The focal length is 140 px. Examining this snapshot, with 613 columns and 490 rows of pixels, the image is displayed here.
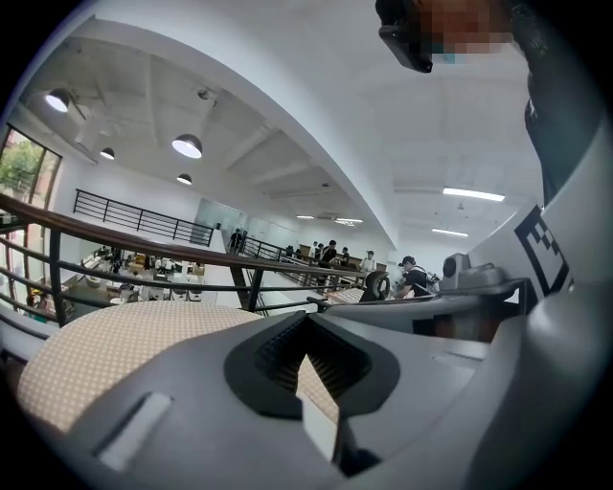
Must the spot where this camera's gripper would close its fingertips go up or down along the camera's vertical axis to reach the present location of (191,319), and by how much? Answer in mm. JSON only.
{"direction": "down", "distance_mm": 289}

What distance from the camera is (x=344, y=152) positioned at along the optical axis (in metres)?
1.749

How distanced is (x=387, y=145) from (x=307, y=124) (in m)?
2.590

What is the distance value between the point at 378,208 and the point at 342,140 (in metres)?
1.922

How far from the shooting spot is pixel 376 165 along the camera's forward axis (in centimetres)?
281.2

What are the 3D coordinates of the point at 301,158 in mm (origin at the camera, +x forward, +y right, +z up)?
(4199, -121, 2665)

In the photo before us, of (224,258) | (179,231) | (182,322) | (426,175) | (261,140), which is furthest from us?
(179,231)

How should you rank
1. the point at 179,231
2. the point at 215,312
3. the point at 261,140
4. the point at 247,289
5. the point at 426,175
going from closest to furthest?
the point at 215,312 < the point at 247,289 < the point at 426,175 < the point at 261,140 < the point at 179,231

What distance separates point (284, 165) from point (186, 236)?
18.255 ft

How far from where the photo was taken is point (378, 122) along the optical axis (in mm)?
2162

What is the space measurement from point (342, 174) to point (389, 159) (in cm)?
236.6

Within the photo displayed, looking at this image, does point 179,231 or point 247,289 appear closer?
point 247,289

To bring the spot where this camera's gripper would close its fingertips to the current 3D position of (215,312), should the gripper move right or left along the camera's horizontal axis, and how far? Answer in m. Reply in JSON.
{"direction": "left", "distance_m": 0.463}

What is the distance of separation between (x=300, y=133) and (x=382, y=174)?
285.2 cm

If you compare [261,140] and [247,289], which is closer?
[247,289]

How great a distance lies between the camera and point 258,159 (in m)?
4.737

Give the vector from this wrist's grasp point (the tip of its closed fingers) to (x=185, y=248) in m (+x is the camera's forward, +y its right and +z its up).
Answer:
(0.629, -0.746, 0.014)

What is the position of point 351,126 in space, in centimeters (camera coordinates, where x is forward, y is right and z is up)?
(190.1, 75.8, 186.8)

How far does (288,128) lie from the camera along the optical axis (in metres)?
1.190

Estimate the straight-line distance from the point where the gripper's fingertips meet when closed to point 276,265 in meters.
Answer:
1.179

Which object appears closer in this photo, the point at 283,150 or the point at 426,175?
the point at 426,175

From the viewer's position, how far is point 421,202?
13.514ft

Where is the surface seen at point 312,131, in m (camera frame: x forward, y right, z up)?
(1.247, 0.078, 1.120)

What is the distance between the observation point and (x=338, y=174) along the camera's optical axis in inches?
71.72

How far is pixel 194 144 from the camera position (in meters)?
1.722

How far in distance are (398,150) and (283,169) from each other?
3.949 m

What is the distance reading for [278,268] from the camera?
125.7 centimetres
